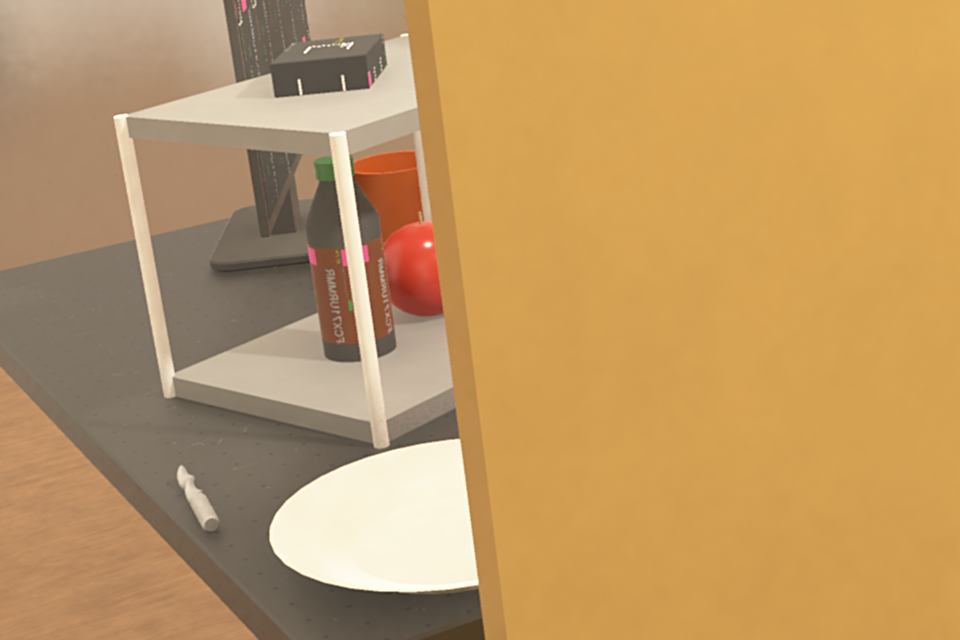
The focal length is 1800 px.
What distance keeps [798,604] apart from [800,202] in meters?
0.172

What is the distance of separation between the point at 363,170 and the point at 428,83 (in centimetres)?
101.8

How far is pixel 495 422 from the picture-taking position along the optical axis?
66.3 cm

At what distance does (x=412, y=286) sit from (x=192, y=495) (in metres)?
0.309

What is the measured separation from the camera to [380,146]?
4574 millimetres

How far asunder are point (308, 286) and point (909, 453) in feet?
3.080

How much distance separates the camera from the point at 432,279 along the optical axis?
1.413 m

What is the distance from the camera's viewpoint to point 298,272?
5.520 ft

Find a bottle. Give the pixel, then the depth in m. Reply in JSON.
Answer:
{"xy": [337, 271], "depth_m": 1.345}

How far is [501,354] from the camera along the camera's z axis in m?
0.658

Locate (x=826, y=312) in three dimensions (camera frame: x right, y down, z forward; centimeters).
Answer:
(14.0, -0.3, 72.5)

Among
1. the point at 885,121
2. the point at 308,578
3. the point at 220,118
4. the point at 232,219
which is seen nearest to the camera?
the point at 885,121

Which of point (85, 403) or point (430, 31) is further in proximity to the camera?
point (85, 403)

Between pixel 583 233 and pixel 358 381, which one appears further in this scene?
pixel 358 381

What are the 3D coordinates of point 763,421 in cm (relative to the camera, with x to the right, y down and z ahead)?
(11.4, 4.1, 72.2)

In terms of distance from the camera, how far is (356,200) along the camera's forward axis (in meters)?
1.343

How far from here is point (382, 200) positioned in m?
1.588

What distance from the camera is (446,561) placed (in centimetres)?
104.6
